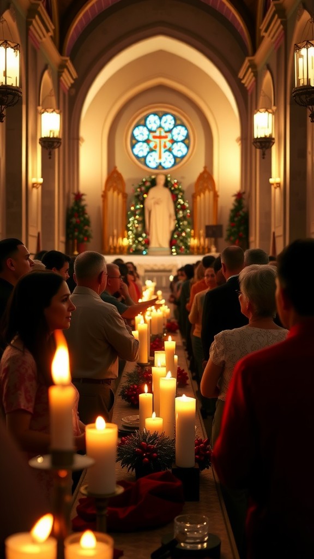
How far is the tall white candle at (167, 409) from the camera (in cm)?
312.1
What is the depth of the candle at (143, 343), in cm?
542.6
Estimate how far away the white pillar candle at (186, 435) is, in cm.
268.9
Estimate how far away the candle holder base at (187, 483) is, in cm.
266.4
